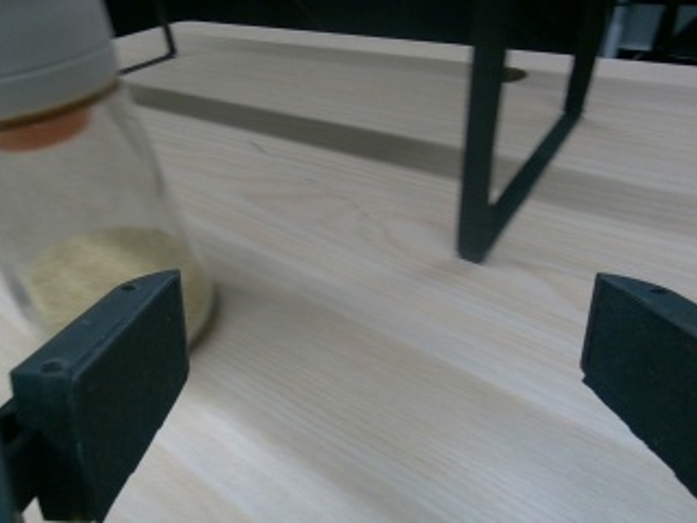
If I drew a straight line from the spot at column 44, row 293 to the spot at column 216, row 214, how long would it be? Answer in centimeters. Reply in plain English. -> Looks like 13.7 centimeters.
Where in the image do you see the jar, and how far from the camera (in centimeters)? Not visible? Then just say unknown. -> column 66, row 205, 16.1 centimeters
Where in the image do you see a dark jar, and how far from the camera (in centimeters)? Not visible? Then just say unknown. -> unknown
